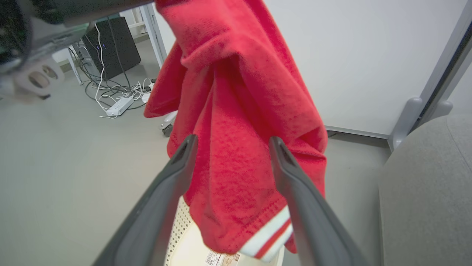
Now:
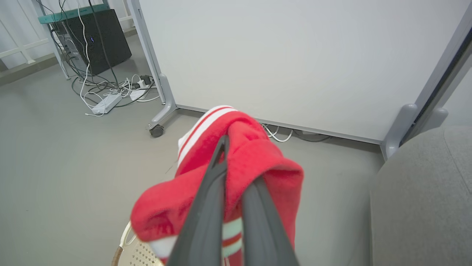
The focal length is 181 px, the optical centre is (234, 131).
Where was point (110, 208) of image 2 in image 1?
[128, 202]
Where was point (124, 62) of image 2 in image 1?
[134, 67]
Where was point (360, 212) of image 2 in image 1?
[370, 204]
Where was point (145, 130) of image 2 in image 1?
[157, 130]
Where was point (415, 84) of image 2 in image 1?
[419, 78]
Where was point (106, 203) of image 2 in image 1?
[123, 198]
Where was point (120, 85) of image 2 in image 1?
[132, 88]
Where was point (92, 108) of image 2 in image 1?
[106, 111]
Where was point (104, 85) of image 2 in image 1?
[116, 89]
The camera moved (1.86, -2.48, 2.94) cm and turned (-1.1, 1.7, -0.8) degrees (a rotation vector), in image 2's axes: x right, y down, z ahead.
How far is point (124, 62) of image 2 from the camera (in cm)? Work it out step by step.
In image 1: (134, 67)
Lens distortion: small
With the camera's turn undone = (134, 67) rotated by (1.1, -1.7, 0.8) degrees = (127, 60)
Disparity in x = 127 - 124 = 3 px, too small to triangulate
Depth ≈ 179.9 cm
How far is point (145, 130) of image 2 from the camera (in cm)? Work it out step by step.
In image 1: (157, 130)
Lens distortion: small
With the camera's turn undone = (157, 130) rotated by (1.1, -1.7, 0.8) degrees = (151, 125)
Disparity in x = 151 - 145 = 6 px, too small to triangulate
Depth ≈ 91.1 cm
